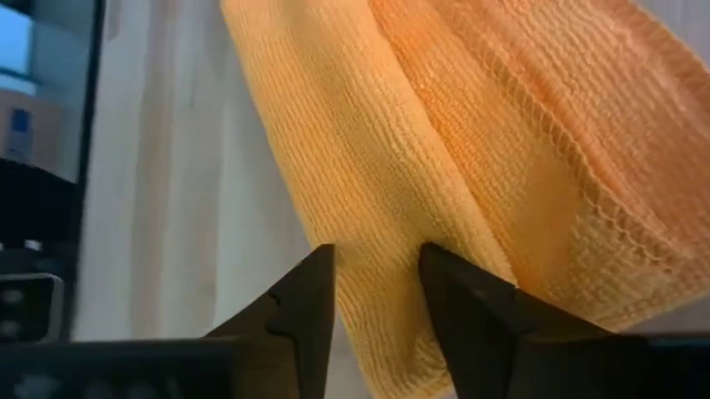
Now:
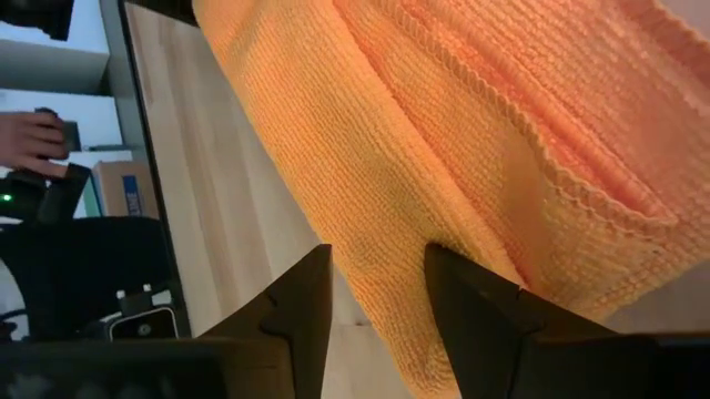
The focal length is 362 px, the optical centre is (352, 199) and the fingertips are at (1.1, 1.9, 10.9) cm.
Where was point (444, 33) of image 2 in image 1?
[496, 44]
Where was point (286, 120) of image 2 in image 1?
[292, 92]
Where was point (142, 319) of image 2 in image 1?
[14, 284]
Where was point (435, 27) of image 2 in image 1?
[487, 35]
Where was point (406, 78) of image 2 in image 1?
[445, 75]
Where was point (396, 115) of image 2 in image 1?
[417, 113]
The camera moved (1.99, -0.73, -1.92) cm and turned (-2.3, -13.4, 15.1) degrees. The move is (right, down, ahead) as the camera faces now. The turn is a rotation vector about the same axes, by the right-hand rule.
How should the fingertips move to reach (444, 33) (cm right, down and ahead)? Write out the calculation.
Match in image 1: (496, 44)
Lens distortion: small
Corrected for the turn = (496, 44) rotated by (2.3, 13.4, -15.1) degrees = (552, -42)
Parallax in x = 552 − 444 = 108 px
Pixels from centre = 552 − 352 = 200 px
Depth = (focal length × move right − pixels from centre × move ahead) ÷ parallax = (362 × 1.99 − 200 × (-1.92)) ÷ 108 = (720.38 − (-384)) ÷ 108 = 1104.38 ÷ 108 = 10.2 cm
Right of the camera = (x − centre x) × depth ÷ focal length = (444 − 352) × 10.2 ÷ 362 = 2.6 cm
Down from the camera = (y − centre y) × depth ÷ focal length = (33 − 199) × 10.2 ÷ 362 = -4.7 cm
Offset = (right, down, depth) − fingertips = (2.6, -4.7, 10.2) − (1.1, 1.9, 10.9) = (1.5, -6.6, -0.7) cm
Is that point where the fingertips would close? no
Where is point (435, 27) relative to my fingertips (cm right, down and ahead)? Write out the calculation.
Match in image 1: (487, 35)
Lens distortion: small
Corrected for the turn = (487, 35) rotated by (2.3, 13.4, -15.1) degrees = (539, -48)
Parallax in x = 539 − 435 = 104 px
Pixels from centre = 539 − 352 = 187 px
Depth = (focal length × move right − pixels from centre × move ahead) ÷ parallax = (362 × 1.99 − 187 × (-1.92)) ÷ 104 = (720.38 − (-359.04)) ÷ 104 = 1079.42 ÷ 104 = 10.4 cm
Right of the camera = (x − centre x) × depth ÷ focal length = (435 − 352) × 10.4 ÷ 362 = 2.4 cm
Down from the camera = (y − centre y) × depth ÷ focal length = (27 − 199) × 10.4 ÷ 362 = -4.9 cm
Offset = (right, down, depth) − fingertips = (2.4, -4.9, 10.4) − (1.1, 1.9, 10.9) = (1.3, -6.8, -0.5) cm
Is that point where the fingertips would close? no
